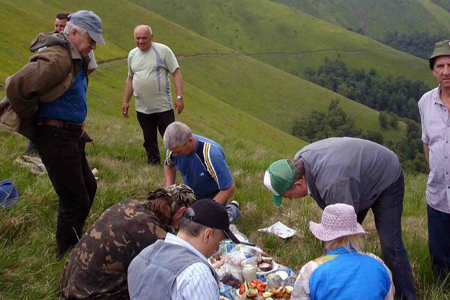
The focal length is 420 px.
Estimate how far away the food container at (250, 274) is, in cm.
444.9
